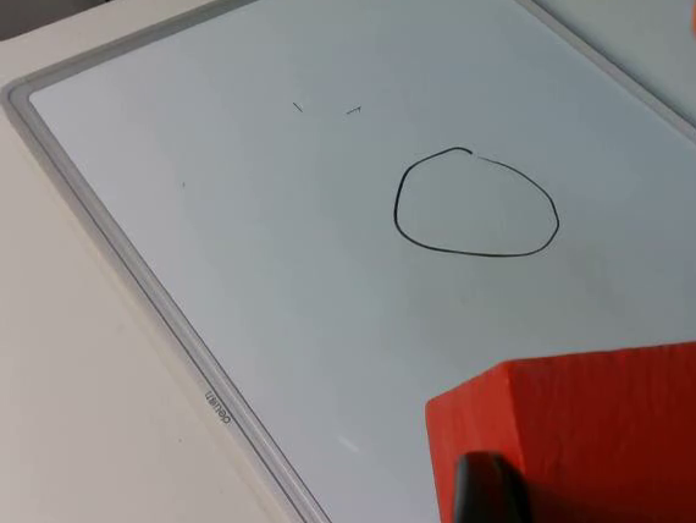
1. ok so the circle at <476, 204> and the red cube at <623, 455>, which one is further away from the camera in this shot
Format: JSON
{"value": "circle"}
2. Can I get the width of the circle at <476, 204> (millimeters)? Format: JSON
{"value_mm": 106}
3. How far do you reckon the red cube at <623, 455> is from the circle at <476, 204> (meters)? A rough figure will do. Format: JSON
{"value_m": 0.39}
